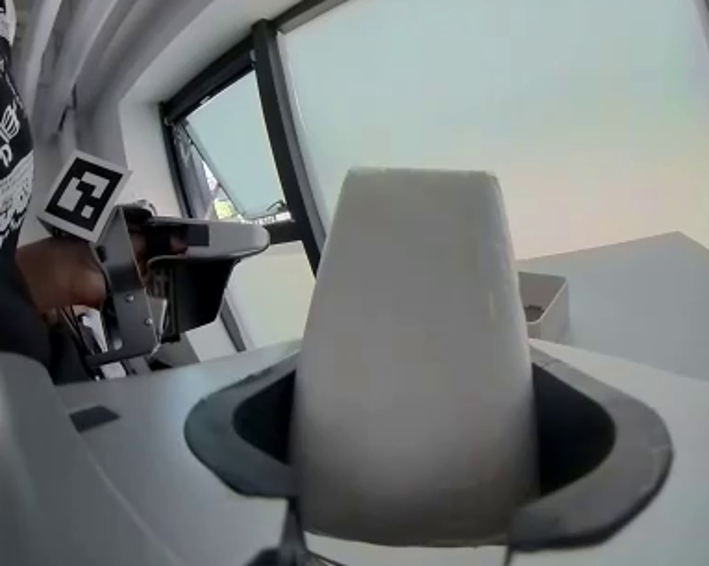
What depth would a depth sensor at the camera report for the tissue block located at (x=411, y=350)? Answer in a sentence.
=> It's roughly 3.3 in from the lens.
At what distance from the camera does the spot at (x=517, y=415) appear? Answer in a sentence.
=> Its depth is about 2.8 in.
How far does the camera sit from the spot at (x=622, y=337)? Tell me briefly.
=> Around 10.5 in.
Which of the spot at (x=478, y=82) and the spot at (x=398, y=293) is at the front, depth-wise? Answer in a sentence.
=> It's the spot at (x=398, y=293).
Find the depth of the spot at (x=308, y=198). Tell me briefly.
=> 44.0 in.
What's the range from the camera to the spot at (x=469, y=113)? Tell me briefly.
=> Somewhere near 28.8 in.
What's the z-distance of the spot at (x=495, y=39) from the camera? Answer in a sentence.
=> Its depth is about 22.7 in.
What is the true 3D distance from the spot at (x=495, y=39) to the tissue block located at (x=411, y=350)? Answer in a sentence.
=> It's about 39.0 in.
